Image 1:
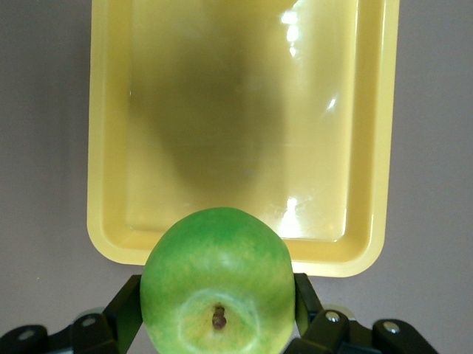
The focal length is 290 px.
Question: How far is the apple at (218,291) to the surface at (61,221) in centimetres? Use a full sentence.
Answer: As the crow flies, the apple at (218,291) to the surface at (61,221) is 23.8cm.

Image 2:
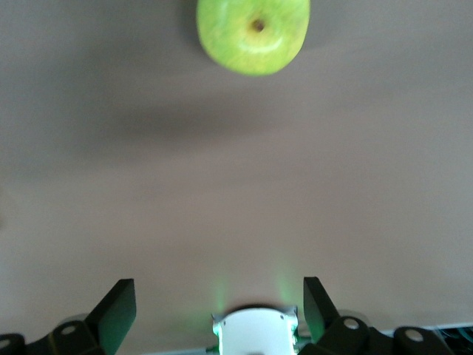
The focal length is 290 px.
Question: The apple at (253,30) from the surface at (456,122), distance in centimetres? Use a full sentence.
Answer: The apple at (253,30) and the surface at (456,122) sit about 26.9cm from each other.

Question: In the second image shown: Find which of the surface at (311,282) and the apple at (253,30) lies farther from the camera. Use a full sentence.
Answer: Seen from the camera, of the surface at (311,282) and the apple at (253,30) the further one is the apple at (253,30).

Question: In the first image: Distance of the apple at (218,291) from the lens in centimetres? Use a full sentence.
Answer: Judging by eye, the apple at (218,291) is 12.4cm from the camera.

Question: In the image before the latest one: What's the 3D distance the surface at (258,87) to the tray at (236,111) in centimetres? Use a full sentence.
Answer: The estimated distance from the tray at (236,111) to the surface at (258,87) is 3.0cm.

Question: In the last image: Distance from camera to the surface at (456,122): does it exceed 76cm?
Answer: No

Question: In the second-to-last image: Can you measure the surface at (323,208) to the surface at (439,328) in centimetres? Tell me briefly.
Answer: The surface at (323,208) and the surface at (439,328) are 16.2cm apart.

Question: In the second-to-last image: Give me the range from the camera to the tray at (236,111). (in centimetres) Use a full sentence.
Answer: Relative to the camera, the tray at (236,111) sits at a depth of 27.1cm.

